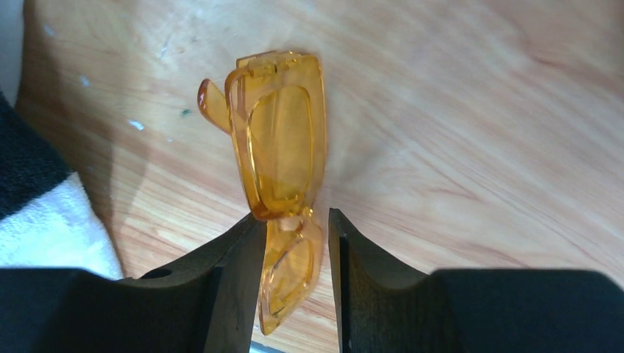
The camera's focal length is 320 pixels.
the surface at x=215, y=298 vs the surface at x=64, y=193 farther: The surface at x=64, y=193.
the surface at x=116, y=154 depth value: 15.5 cm.
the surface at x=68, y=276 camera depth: 3.3 cm.
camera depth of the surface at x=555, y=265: 17.8 cm.
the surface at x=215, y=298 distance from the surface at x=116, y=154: 11.9 cm.
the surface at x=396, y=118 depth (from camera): 13.6 cm.
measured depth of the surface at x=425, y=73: 12.5 cm.
